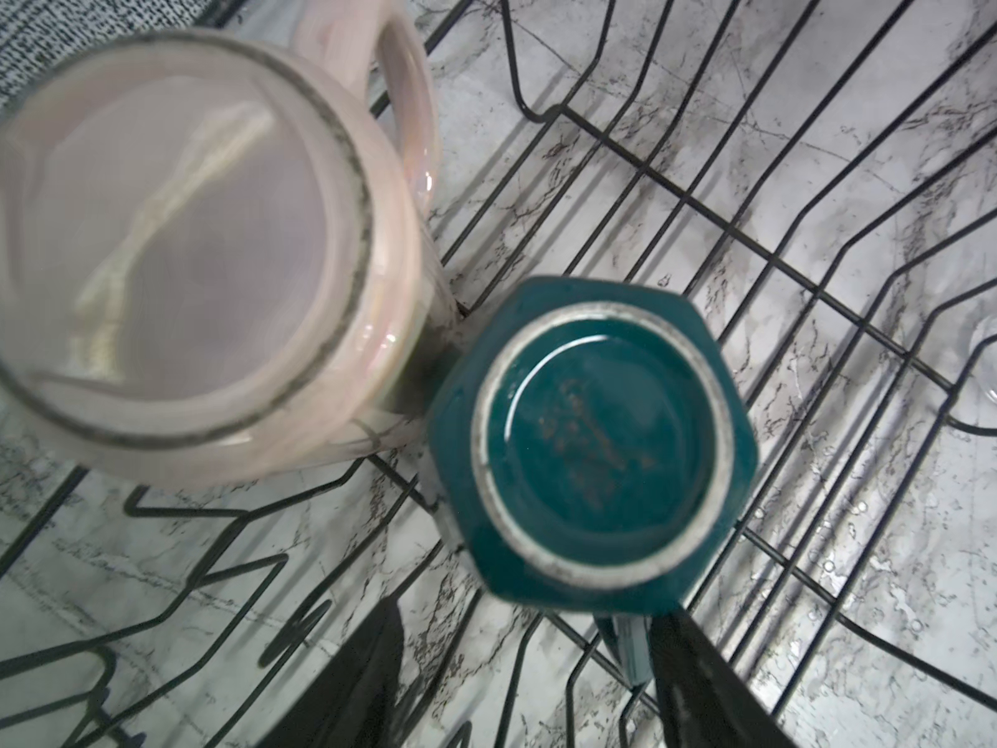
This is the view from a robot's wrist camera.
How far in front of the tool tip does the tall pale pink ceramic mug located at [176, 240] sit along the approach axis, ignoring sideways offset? 0.5 inches
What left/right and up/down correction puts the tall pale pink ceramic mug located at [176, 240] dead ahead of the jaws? Left: 2.3 inches / up: 3.0 inches
